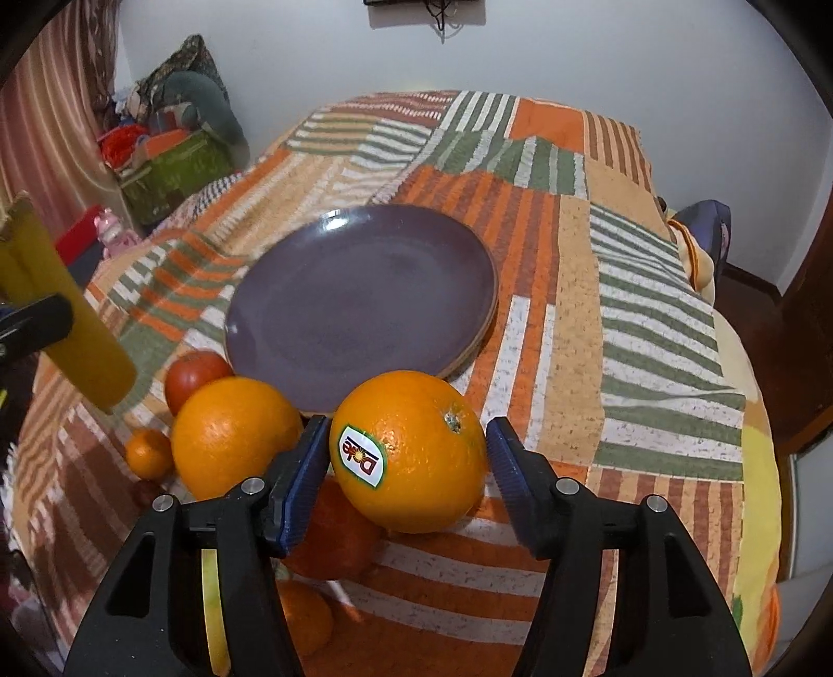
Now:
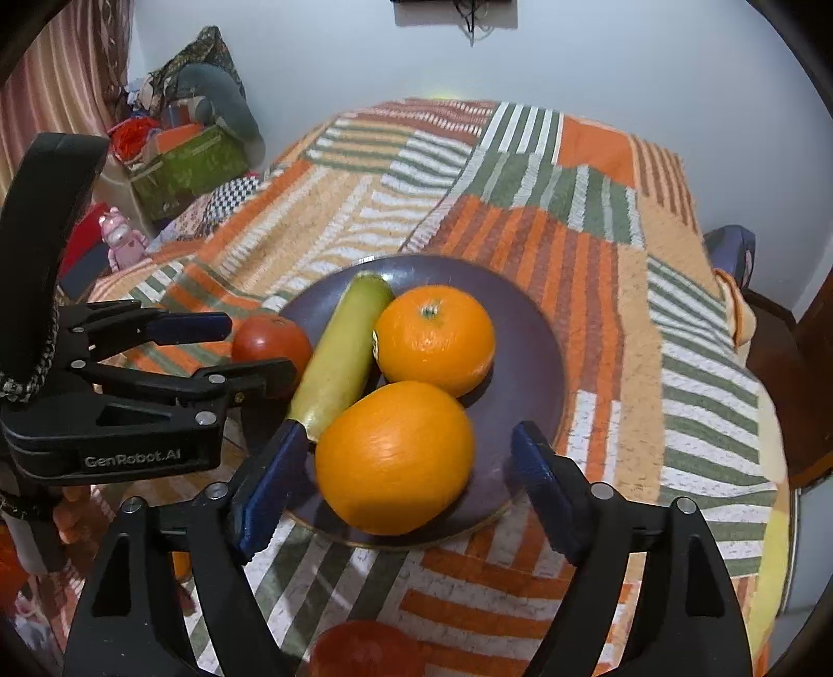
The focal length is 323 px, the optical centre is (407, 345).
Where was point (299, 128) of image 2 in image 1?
[281, 130]
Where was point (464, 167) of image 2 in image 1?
[424, 146]
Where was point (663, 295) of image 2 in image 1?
[606, 234]
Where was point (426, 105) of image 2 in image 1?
[393, 97]
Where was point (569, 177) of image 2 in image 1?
[517, 146]
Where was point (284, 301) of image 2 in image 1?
[266, 250]
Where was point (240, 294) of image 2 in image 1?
[230, 256]
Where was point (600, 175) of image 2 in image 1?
[547, 144]
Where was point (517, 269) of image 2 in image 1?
[464, 215]
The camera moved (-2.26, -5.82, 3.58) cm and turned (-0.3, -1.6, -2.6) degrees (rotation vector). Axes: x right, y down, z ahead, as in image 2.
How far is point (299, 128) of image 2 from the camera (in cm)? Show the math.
Same point in image 1: (281, 130)
Lens distortion: too large to triangulate
Depth ≈ 112.7 cm
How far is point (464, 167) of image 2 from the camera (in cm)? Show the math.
Same point in image 1: (424, 146)
Lens distortion: too large to triangulate
Depth ≈ 33.5 cm
